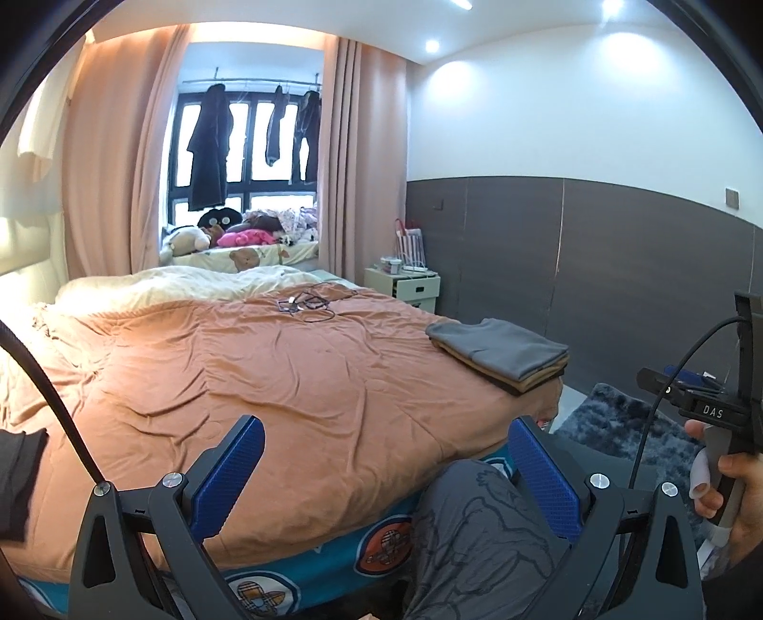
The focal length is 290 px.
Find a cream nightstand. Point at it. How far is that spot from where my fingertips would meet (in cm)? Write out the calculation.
Where the fingertips would meet: pixel (381, 406), depth ≈ 13.1 cm
Cream nightstand: pixel (417, 289), depth ≈ 209.3 cm
Ahead = object depth − fingertip depth = 209.3 − 13.1 = 196.2 cm
Right of the fingertips ≈ 25.6 cm
Down from the fingertips ≈ -32.4 cm
Straight-line distance = √(ahead² + right² + down²) = √(196.2² + 25.6² + (-32.4)²) = 200.5 cm
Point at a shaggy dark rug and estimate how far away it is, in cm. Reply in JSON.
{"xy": [608, 422], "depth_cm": 108.3}
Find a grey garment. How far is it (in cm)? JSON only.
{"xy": [496, 345], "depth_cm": 76.3}
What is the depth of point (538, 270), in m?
1.524
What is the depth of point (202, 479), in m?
0.075
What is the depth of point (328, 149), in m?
1.736
